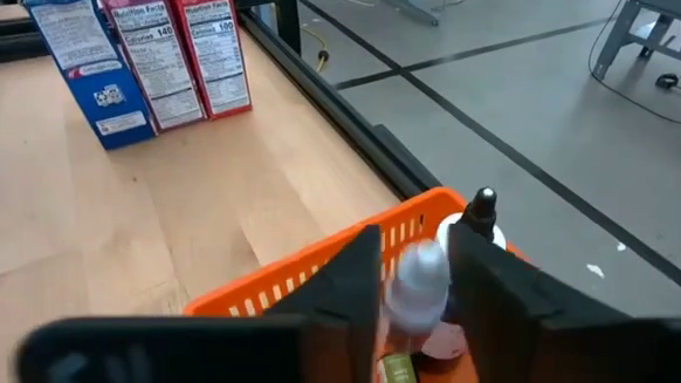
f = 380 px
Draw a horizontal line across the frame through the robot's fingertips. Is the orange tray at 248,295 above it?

No.

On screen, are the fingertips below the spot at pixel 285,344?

No.

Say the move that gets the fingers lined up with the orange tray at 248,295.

Left: 0.069 metres, down: 0.058 metres.

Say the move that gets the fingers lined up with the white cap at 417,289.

Right: 0.000 metres, down: 0.007 metres.

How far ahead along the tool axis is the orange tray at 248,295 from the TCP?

0.047 metres.

